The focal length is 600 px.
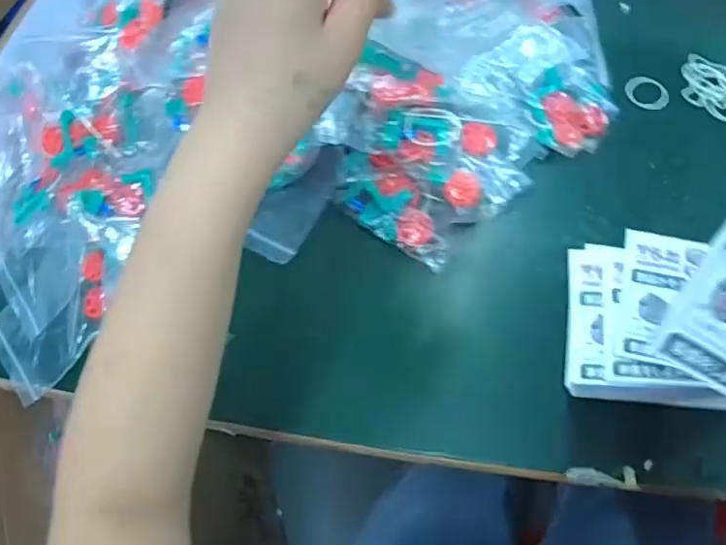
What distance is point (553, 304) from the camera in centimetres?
41.4

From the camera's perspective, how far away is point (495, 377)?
408 mm

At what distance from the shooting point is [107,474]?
0.238 meters

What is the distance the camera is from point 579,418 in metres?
0.372

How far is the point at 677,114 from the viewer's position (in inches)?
18.11

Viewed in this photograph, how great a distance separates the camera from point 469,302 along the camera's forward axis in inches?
16.85

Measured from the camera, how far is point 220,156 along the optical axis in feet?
0.807

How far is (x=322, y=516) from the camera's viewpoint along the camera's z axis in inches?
41.02
